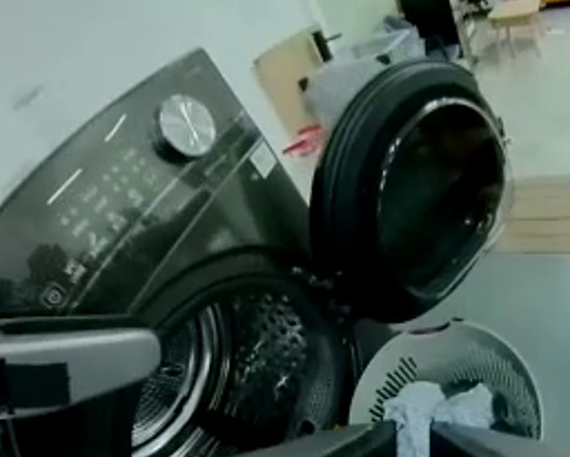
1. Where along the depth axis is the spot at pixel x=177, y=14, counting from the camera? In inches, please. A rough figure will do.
49 in.
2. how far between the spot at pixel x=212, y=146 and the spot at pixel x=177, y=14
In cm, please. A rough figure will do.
116 cm.
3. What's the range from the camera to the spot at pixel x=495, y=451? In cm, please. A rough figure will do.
6 cm.
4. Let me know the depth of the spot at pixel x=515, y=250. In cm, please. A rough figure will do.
94 cm.
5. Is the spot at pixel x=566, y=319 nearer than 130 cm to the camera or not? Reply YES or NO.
YES.
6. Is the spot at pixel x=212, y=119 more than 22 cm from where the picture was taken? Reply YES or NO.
YES.
